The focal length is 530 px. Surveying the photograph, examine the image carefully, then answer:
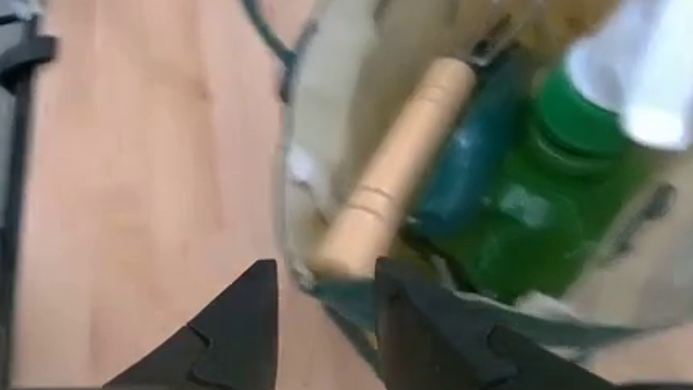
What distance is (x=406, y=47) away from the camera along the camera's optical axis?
8.35 inches

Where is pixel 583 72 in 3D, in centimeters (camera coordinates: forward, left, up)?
(15.9, -6.7, 3.5)

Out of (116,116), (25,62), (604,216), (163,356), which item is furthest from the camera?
(25,62)

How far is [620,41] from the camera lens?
0.479ft

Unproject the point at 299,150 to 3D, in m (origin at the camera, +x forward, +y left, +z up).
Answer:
(0.148, 0.014, 0.013)

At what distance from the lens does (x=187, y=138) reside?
1.106 feet

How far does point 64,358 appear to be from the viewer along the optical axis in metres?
0.288

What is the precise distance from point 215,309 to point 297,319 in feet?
0.654

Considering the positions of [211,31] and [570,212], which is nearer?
[570,212]

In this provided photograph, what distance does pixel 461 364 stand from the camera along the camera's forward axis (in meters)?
0.069

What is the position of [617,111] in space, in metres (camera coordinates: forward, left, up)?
(0.151, -0.072, 0.023)

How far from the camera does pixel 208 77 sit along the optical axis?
35.7cm

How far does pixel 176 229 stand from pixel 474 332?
0.865 feet

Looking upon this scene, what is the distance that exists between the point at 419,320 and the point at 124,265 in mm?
269

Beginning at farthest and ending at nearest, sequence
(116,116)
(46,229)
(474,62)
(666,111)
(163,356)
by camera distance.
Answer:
1. (116,116)
2. (46,229)
3. (474,62)
4. (666,111)
5. (163,356)

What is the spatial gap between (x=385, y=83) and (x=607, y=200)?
82mm

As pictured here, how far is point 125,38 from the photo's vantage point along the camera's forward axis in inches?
15.58

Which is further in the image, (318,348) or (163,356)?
(318,348)

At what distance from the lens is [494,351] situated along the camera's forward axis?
7.0 centimetres

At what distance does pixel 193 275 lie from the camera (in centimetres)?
29.4

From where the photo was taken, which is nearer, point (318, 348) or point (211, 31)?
point (318, 348)

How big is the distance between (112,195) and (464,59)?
9.60 inches

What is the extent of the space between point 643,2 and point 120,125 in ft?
1.045
